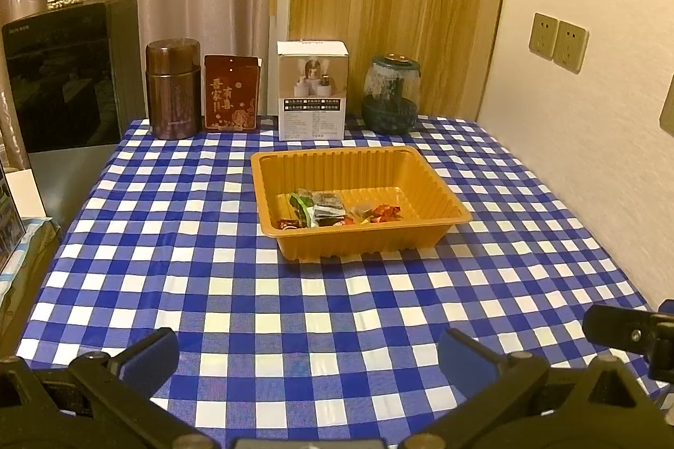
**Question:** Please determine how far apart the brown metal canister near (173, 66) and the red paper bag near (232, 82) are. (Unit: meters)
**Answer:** around 0.123 meters

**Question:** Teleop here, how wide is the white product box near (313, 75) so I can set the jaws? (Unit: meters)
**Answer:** around 0.131 meters

